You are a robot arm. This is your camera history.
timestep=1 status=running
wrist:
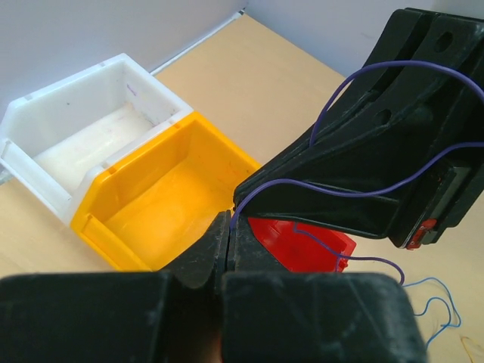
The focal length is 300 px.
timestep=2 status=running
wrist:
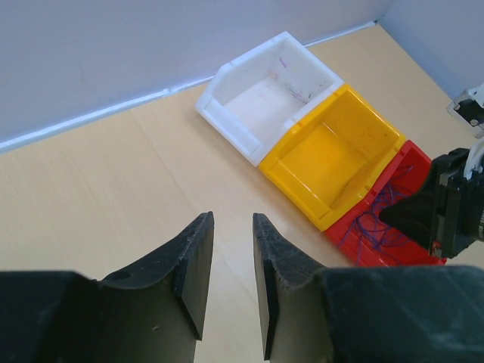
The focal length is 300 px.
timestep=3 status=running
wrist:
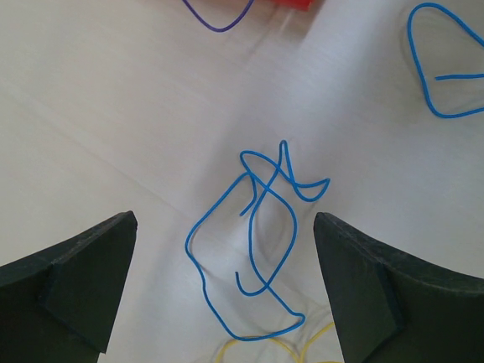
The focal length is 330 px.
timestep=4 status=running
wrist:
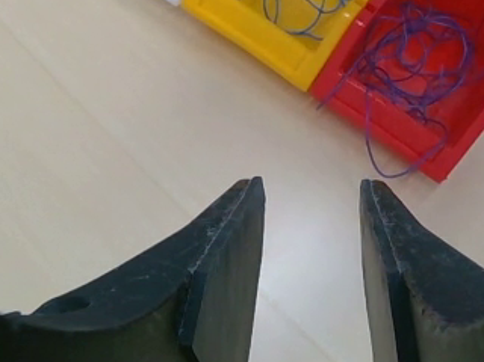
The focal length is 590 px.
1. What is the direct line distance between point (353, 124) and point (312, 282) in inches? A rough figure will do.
5 in
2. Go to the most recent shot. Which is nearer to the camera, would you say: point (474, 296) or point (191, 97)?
point (474, 296)
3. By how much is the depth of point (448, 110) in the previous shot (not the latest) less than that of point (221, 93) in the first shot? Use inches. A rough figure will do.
12 in
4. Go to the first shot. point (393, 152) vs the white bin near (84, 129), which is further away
the white bin near (84, 129)
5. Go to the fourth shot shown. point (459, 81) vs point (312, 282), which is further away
point (459, 81)
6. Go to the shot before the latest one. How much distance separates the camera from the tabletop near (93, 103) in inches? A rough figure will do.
9 in
